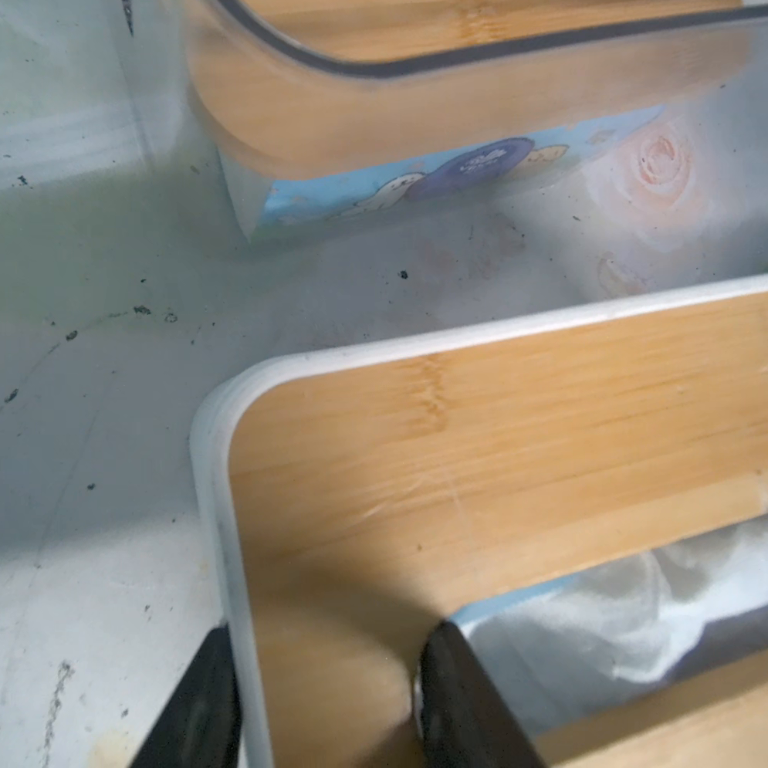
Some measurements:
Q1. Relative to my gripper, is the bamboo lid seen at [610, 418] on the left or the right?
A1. right

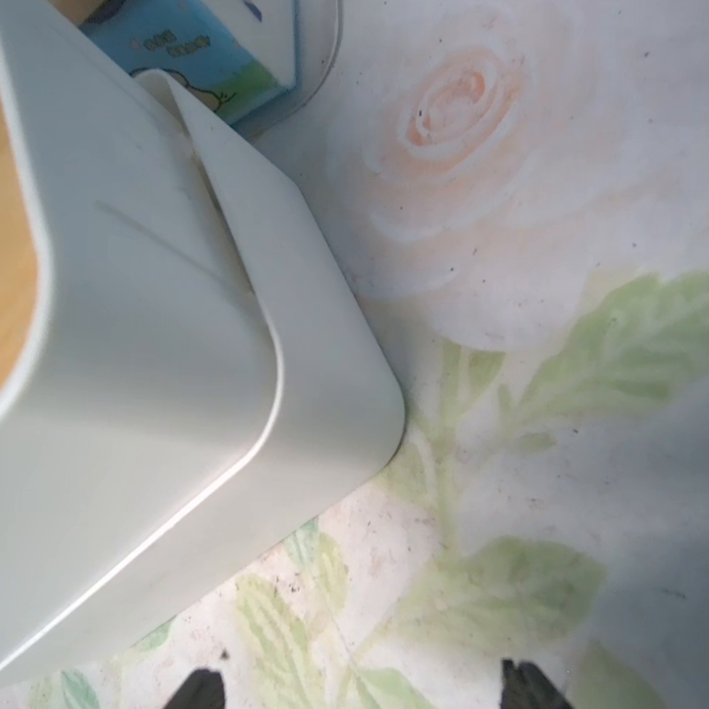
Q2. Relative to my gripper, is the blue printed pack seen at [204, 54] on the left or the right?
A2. left

